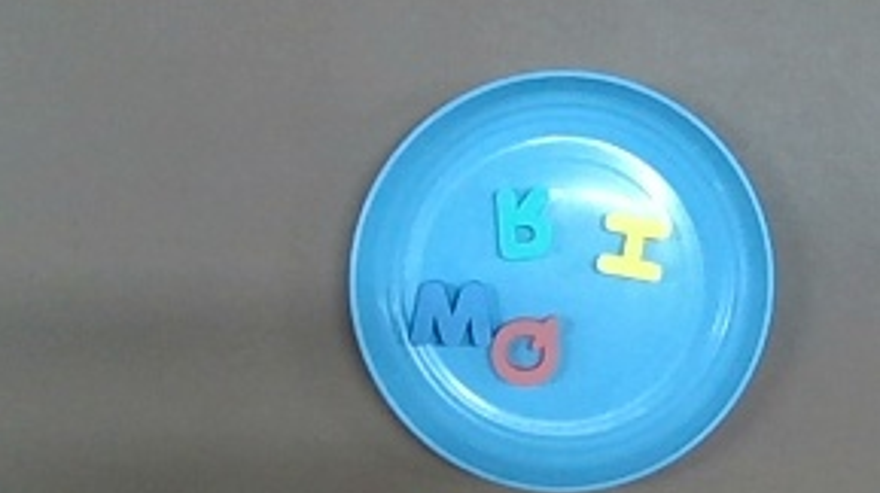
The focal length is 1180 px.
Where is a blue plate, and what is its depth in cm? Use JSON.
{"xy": [561, 266], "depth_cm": 56.9}
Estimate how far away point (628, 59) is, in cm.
57.0
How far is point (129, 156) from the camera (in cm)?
56.2
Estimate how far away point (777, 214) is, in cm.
57.6
